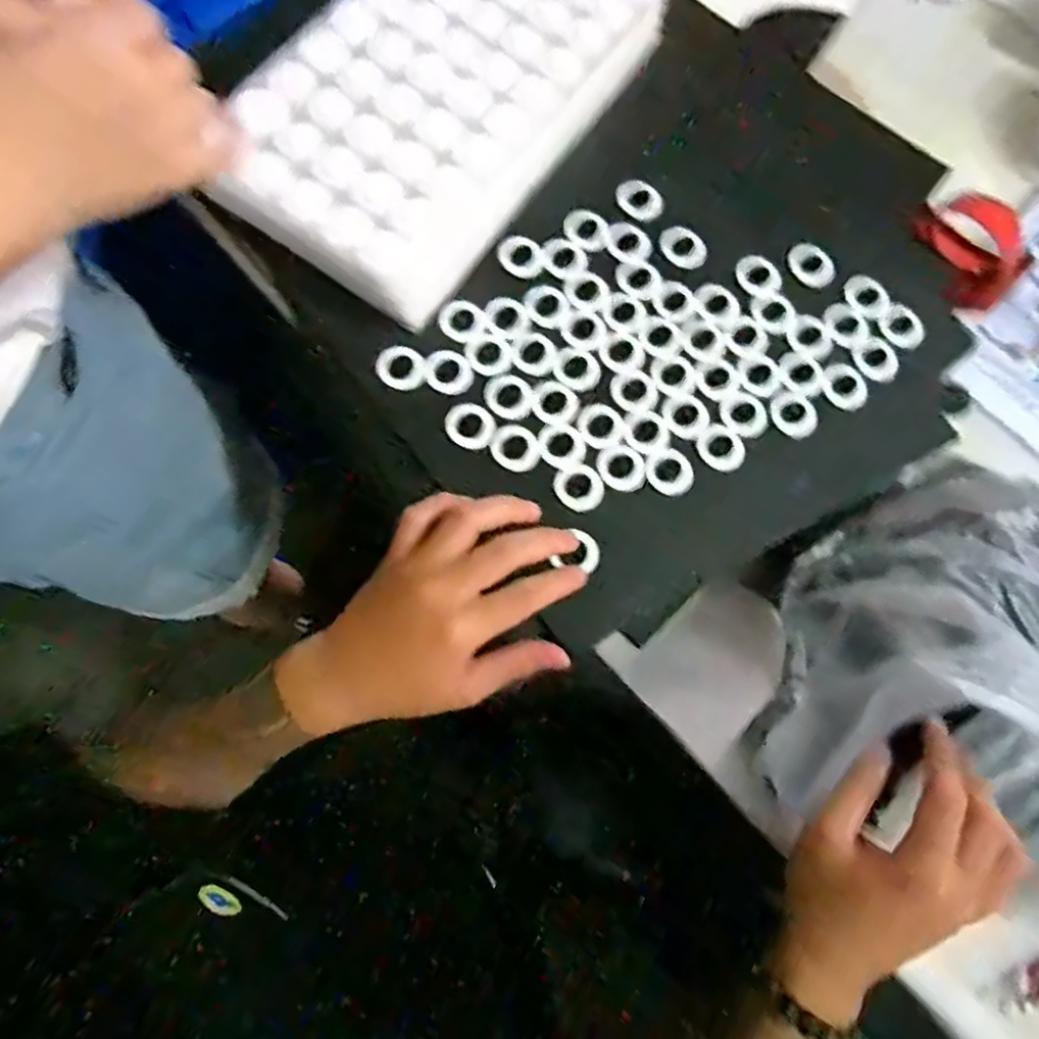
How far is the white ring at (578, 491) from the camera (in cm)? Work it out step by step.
Opposite edges: (552, 488), (604, 488)
Actual span ≈ 3.2 cm
Span in pixels = 604 − 552 = 52 px
Focal length ≈ 660 px
Depth = focal length × actual span / span in pixels = 660 × 3.2 / 52 = 40.6 cm
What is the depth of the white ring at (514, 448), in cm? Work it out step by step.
Opposite edges: (488, 448), (540, 448)
Actual span ≈ 3.3 cm
Span in pixels = 540 − 488 = 52 px
Depth = focal length × actual span / span in pixels = 660 × 3.3 / 52 = 41.9 cm
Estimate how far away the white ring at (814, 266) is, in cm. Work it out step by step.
Opposite edges: (787, 266), (835, 266)
Actual span ≈ 3.3 cm
Span in pixels = 835 − 787 = 48 px
Depth = focal length × actual span / span in pixels = 660 × 3.3 / 48 = 45.4 cm
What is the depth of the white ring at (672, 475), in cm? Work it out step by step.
Opposite edges: (670, 447), (671, 497)
Actual span ≈ 3.1 cm
Span in pixels = √((671 − 670)² + (497 − 447)²) = 50 px
Depth = focal length × actual span / span in pixels = 660 × 3.1 / 50 = 40.9 cm
